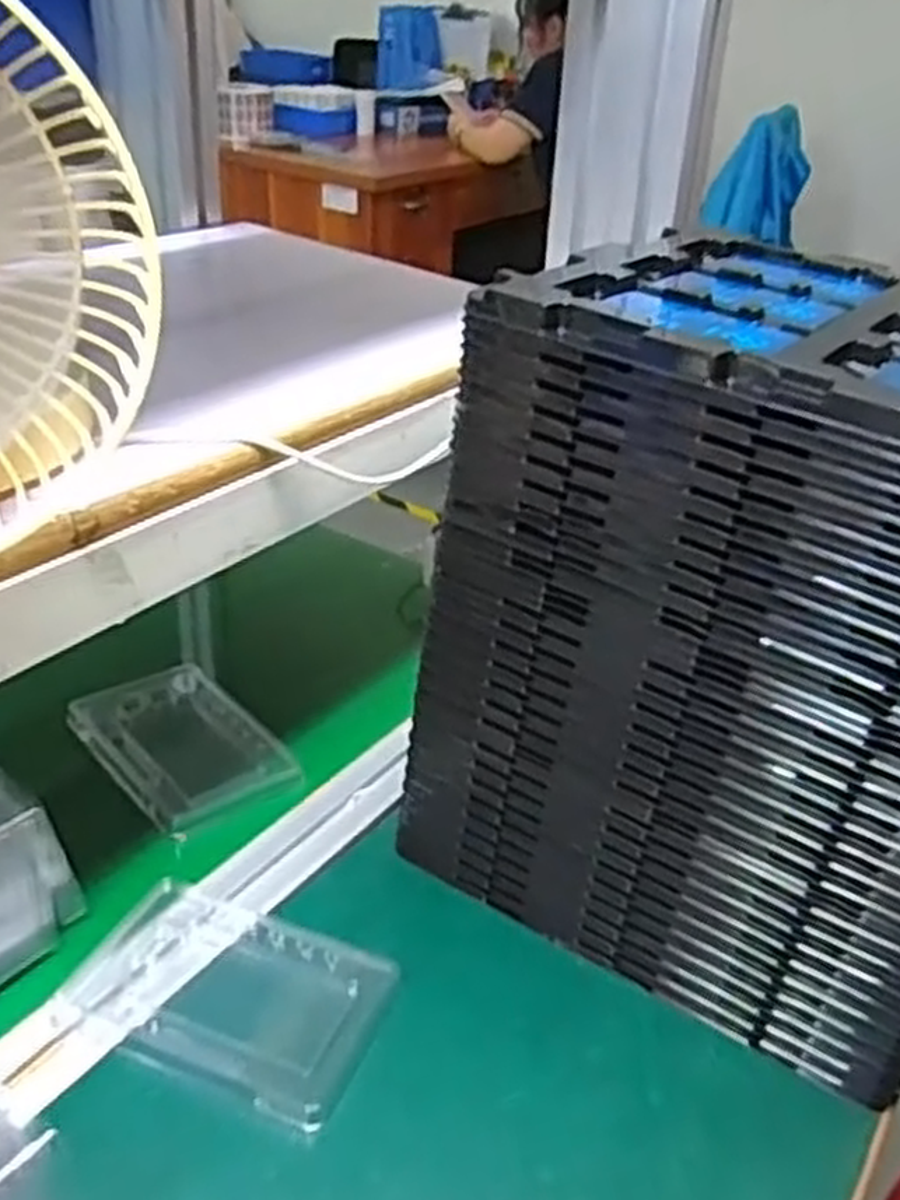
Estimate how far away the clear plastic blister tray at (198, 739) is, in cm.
63.7
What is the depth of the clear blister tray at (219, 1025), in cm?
49.2
